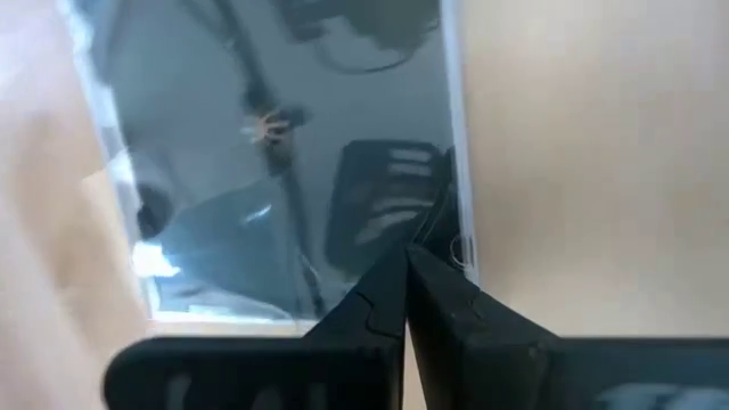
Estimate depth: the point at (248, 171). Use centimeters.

approximately 11.4 cm

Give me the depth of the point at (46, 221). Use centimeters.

approximately 14.5 cm

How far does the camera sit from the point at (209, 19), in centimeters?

approximately 10.6 cm

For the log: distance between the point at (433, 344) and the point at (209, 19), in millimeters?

approximately 106 mm

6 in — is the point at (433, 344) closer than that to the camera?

yes

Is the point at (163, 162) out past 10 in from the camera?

no

